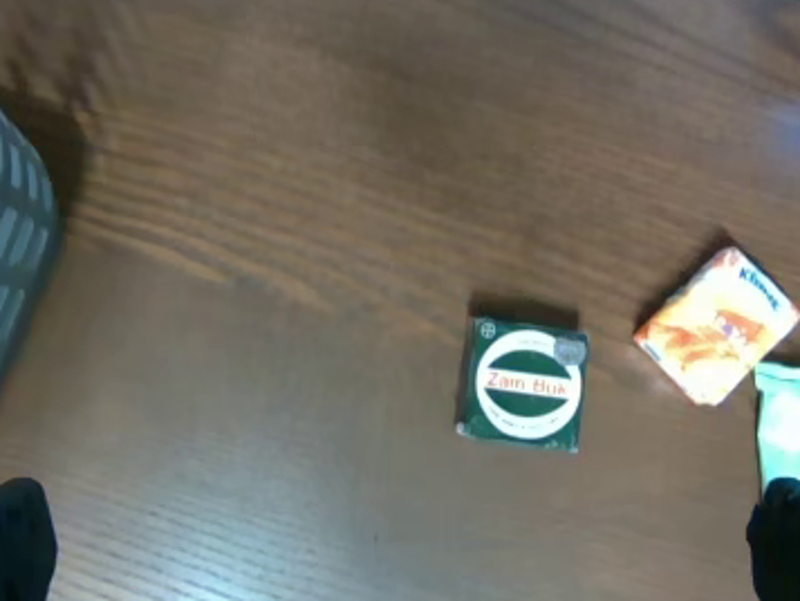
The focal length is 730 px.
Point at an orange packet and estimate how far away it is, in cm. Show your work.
Position in the image: (727, 319)
Endpoints: (670, 376), (768, 278)
Span in pixels = √((768 − 670)² + (376 − 278)²) = 139 px
Physical span ≈ 7.5 cm
Depth = focal length × physical span / span in pixels = 730 × 7.5 / 139 = 39.4 cm
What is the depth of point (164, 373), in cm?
39.8
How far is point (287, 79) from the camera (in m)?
0.426
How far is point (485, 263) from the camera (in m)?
0.417
